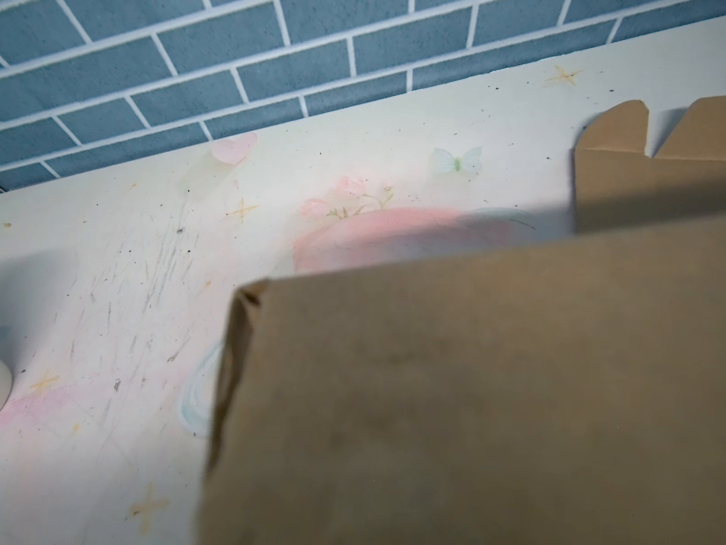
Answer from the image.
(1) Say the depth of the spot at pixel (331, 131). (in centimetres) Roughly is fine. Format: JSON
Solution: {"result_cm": 33}
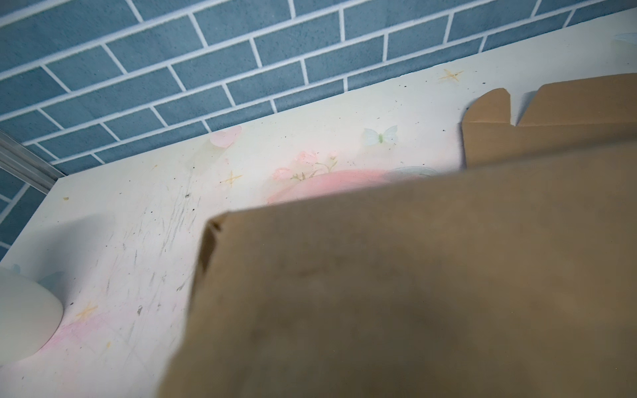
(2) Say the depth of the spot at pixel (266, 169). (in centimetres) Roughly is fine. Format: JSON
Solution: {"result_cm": 29}
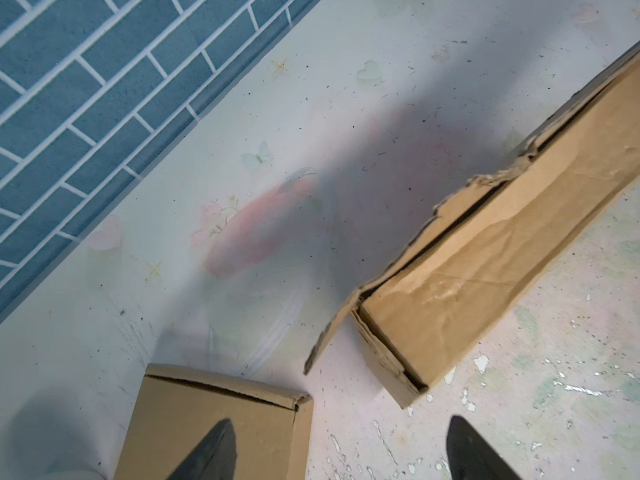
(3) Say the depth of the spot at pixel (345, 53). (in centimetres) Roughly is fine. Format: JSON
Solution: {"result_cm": 46}
